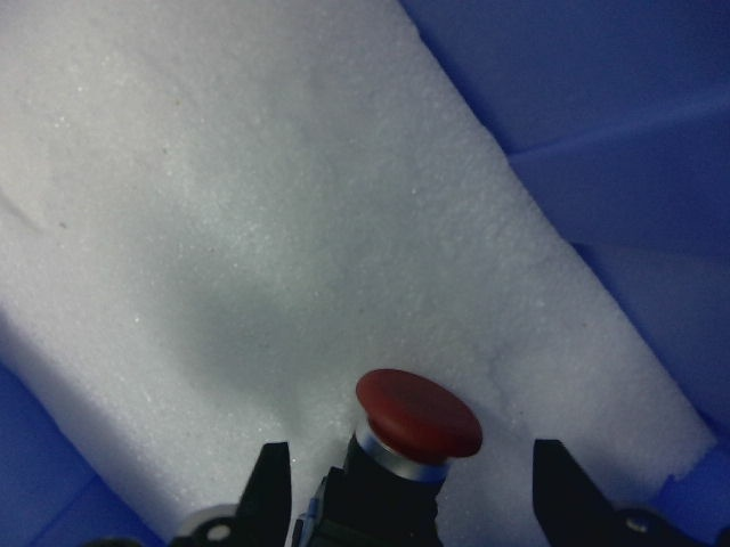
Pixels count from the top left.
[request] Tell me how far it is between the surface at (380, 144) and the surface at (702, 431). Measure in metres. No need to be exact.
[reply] 0.14 m
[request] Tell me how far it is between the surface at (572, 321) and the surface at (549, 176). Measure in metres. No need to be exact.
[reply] 0.05 m
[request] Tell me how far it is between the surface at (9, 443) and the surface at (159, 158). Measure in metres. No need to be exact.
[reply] 0.10 m
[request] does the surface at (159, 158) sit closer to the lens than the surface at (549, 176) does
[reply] No
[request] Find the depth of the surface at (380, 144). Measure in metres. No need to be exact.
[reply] 0.16 m
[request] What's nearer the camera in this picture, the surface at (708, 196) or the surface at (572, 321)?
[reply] The surface at (708, 196)
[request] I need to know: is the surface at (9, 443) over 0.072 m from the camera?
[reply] Yes
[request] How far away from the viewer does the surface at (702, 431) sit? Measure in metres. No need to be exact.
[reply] 0.17 m
